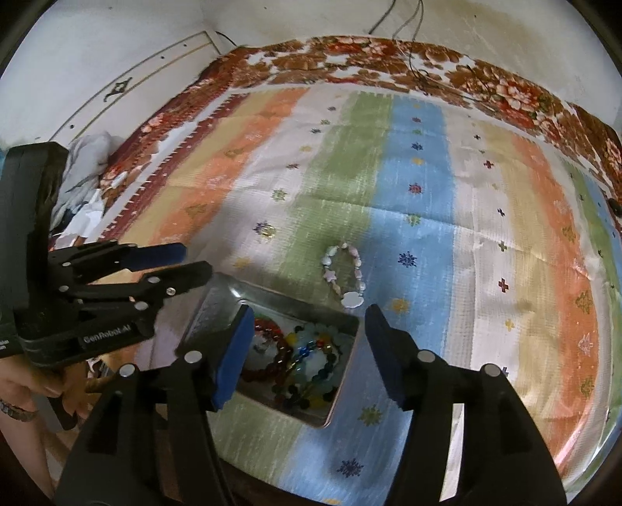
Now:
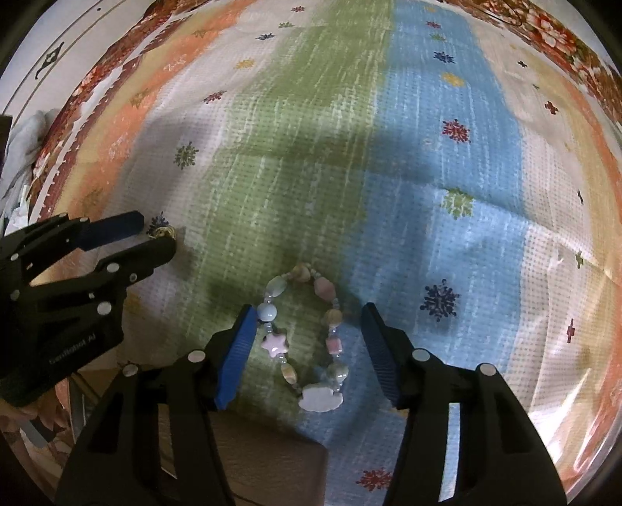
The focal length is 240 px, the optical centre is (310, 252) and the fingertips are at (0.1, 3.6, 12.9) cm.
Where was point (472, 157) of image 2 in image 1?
[422, 199]
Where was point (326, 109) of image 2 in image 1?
[353, 180]
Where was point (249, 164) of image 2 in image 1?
[317, 203]
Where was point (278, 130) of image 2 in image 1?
[330, 188]
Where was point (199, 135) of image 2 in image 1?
[287, 185]
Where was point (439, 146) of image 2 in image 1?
[406, 196]
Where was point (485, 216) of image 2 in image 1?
[428, 224]
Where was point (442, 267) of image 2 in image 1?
[407, 246]
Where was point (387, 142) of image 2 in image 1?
[380, 195]
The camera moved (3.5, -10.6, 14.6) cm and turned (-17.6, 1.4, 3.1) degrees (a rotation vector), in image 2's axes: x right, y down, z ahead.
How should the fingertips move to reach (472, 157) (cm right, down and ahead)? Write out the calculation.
Match in image 1: (422, 199)
Lens distortion: too large to triangulate
Depth by eye ≈ 12.4 cm
Right of the camera ≈ 10.8 cm
Down from the camera ≈ -6.3 cm
From the fingertips = (right, down, depth) - fingertips = (10.8, -6.3, 12.4) - (0.1, 3.6, 12.9) = (10.7, -9.9, -0.5) cm
Would the fingertips close on that exact spot? no
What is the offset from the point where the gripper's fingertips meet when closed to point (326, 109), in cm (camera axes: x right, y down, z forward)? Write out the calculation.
Match in image 1: (353, 180)
Lens distortion: too large to triangulate
Depth by eye ≈ 14.4 cm
Right of the camera ≈ 1.1 cm
Down from the camera ≈ -9.9 cm
From the fingertips = (right, down, depth) - fingertips = (1.1, -9.9, 14.4) - (0.1, 3.6, 12.9) = (1.0, -13.5, 1.5) cm
Would the fingertips close on that exact spot? no
